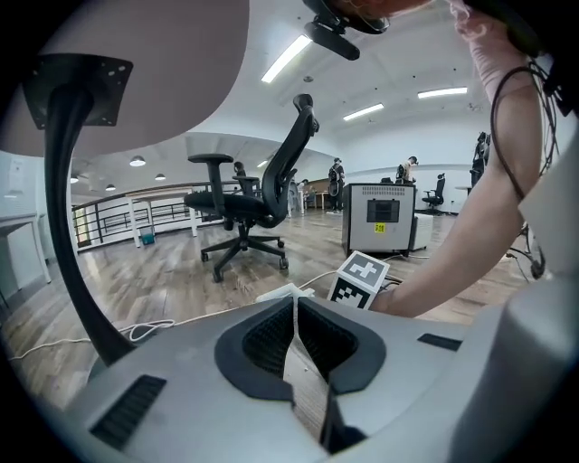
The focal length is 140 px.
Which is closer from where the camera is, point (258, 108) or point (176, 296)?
point (176, 296)

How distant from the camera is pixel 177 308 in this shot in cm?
43.2

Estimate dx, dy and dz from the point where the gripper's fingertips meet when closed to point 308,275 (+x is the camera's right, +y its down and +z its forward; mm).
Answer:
(80, 180, 596)

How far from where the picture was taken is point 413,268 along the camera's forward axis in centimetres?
63.7

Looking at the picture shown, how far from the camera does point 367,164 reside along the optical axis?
4.255 m

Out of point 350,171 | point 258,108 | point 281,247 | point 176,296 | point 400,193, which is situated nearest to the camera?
point 176,296

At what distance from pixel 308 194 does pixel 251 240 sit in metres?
4.847

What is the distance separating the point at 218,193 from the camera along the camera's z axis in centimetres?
59.3

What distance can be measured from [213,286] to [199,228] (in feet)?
8.150

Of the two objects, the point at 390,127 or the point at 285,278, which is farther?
the point at 390,127

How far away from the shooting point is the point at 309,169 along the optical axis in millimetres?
5303

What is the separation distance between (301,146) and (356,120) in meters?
4.802

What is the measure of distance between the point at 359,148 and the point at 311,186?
238.9 centimetres

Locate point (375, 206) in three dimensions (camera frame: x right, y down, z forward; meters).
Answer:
(0.483, -0.145, 0.714)

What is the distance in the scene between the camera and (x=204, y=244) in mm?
1374

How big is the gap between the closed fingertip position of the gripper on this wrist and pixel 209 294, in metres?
0.642

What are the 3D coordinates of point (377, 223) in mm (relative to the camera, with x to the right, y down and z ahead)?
(504, -46, 733)

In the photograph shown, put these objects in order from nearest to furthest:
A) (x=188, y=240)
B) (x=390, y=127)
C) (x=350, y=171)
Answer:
(x=188, y=240), (x=390, y=127), (x=350, y=171)

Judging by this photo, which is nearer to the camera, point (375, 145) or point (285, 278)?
point (285, 278)

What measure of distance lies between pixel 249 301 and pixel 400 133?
5600mm

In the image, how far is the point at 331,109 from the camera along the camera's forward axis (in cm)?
337.1

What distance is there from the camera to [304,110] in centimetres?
54.4

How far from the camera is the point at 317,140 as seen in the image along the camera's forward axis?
13.651 feet

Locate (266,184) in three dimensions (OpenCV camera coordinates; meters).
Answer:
(-0.127, -0.229, 0.643)

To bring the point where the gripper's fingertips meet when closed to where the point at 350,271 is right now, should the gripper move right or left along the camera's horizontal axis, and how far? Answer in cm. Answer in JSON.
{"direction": "right", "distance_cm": 7.7}

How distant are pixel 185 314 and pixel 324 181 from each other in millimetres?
5573

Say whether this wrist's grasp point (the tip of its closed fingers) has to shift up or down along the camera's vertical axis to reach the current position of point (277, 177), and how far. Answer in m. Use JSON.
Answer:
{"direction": "up", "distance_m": 0.343}
